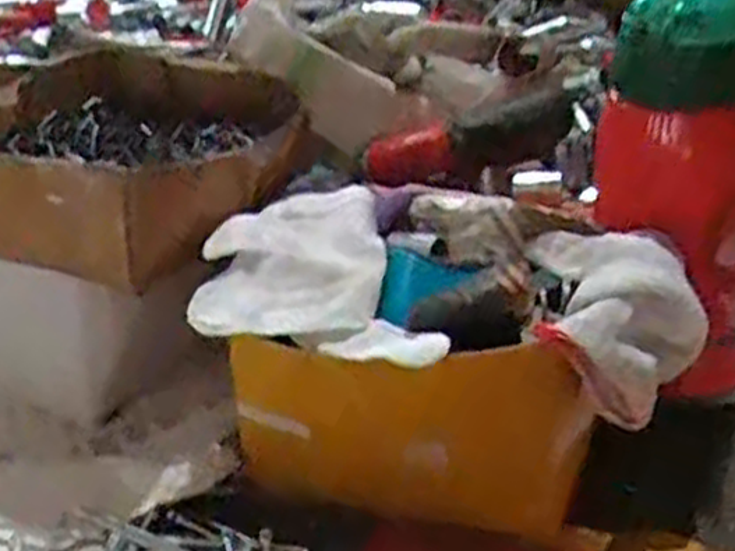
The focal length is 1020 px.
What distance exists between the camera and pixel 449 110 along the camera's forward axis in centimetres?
67.8

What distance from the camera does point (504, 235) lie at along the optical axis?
0.513 m

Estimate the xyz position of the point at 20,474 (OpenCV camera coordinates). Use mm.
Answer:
(-173, 100, 499)

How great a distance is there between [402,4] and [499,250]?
1.979 ft

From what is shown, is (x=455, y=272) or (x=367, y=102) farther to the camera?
(x=367, y=102)

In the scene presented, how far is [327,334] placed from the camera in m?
0.439

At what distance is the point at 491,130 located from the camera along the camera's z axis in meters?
0.667

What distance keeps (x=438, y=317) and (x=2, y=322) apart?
0.263m

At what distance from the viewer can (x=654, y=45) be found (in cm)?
47.9

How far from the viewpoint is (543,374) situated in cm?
41.6

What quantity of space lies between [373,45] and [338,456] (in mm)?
319

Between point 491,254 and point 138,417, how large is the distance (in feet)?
0.662

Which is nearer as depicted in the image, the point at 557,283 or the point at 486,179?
the point at 557,283

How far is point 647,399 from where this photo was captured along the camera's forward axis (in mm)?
436

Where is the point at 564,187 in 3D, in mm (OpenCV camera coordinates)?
(128, -57, 671)

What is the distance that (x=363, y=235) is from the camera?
0.476 meters

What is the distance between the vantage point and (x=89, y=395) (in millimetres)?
540

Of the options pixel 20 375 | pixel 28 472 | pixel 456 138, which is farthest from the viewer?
pixel 456 138

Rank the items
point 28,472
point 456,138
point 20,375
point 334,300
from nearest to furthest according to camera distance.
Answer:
point 334,300, point 28,472, point 20,375, point 456,138

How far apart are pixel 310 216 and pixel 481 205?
0.090 m

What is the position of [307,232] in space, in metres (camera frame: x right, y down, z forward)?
(-0.029, -0.021, 0.484)

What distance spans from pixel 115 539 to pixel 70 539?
0.022 metres

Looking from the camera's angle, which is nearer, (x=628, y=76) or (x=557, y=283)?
(x=557, y=283)
